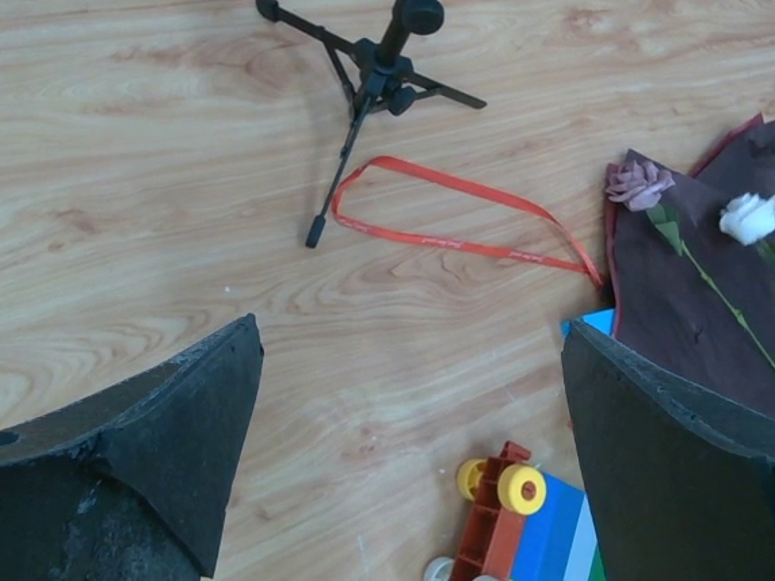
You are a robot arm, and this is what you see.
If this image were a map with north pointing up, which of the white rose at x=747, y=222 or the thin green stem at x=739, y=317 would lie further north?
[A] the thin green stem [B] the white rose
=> B
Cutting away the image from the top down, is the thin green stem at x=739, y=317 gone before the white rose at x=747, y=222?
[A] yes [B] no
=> B
